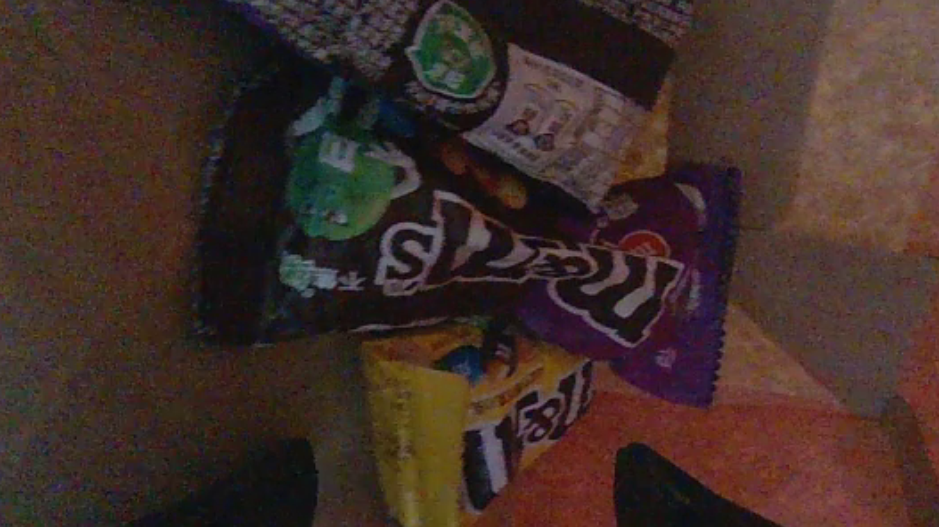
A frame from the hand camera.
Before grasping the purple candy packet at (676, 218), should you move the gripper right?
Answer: yep
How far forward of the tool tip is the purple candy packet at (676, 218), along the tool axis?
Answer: 3.9 centimeters
